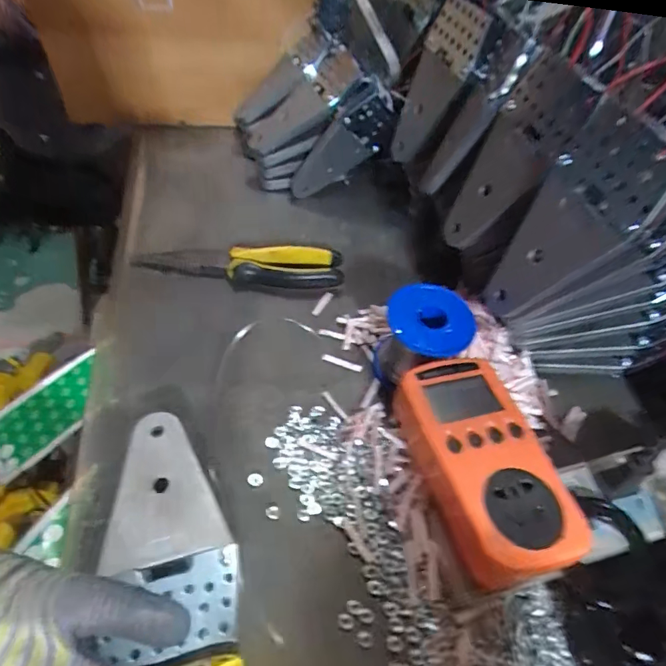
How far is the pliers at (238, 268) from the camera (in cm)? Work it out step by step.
Opposite edges: (131, 264), (341, 264)
True span parallel to the image plane ≈ 19.2 cm
Span in the image = 341 - 131 = 210 px
Focal length ≈ 440 px
Depth = focal length × true span / span in the image = 440 × 19.2 / 210 = 40.2 cm
